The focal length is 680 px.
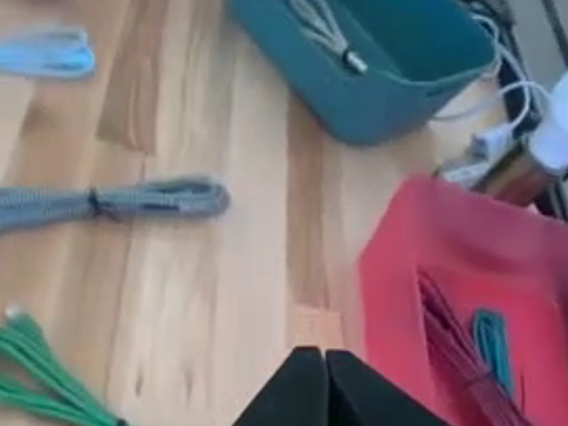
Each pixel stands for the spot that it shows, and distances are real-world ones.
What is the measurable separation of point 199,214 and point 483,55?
0.879ft

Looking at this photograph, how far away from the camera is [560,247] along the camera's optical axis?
1.552ft

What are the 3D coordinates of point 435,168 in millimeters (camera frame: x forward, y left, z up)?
(549, -120, 35)

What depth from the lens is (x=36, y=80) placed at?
43.1 cm

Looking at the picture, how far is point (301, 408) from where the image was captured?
0.263 ft

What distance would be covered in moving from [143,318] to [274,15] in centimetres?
25.7

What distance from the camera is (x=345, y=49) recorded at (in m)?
0.580

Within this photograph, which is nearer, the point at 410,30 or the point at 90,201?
the point at 90,201

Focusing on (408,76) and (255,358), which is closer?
(255,358)

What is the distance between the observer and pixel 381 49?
0.604 m

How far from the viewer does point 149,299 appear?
371 mm

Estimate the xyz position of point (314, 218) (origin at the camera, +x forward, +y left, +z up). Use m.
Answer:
(0.462, -0.020, -0.004)

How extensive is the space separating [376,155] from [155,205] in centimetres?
19.8

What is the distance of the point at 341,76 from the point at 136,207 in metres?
0.179

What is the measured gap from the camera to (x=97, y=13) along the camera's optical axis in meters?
0.492

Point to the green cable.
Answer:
[61, 395]

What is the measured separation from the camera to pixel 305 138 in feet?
1.656

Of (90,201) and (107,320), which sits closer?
(107,320)
